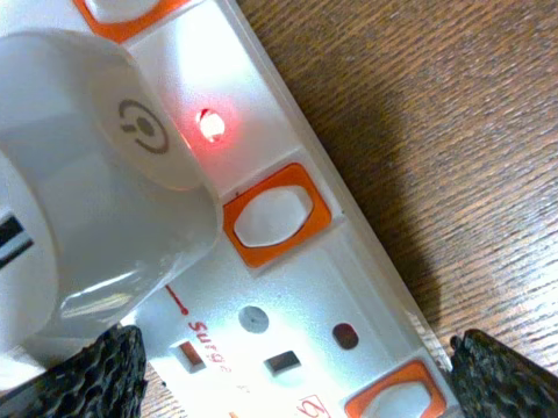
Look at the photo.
Relative to the camera, pixel (254, 354) sits at a depth of 9.1 cm.
The distance from the camera to pixel (451, 30) is 8.4 cm.
From the lens, pixel (410, 283) is about 10.3 cm away.
